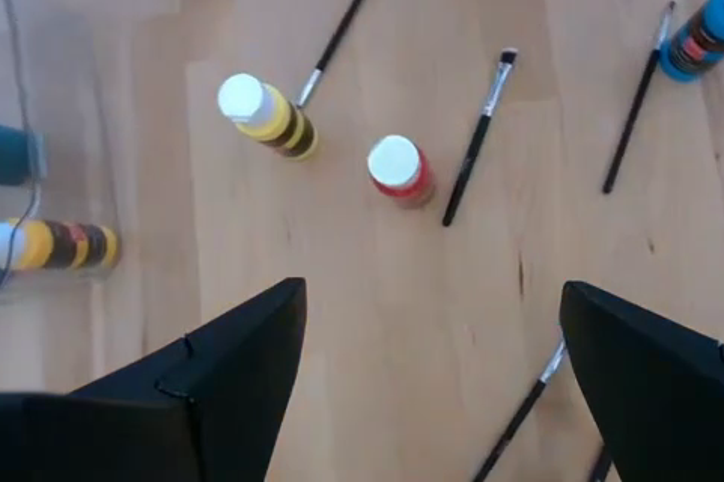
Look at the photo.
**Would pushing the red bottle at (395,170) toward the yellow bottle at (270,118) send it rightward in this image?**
no

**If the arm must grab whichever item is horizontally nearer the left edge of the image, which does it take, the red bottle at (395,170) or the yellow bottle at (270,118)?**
the yellow bottle

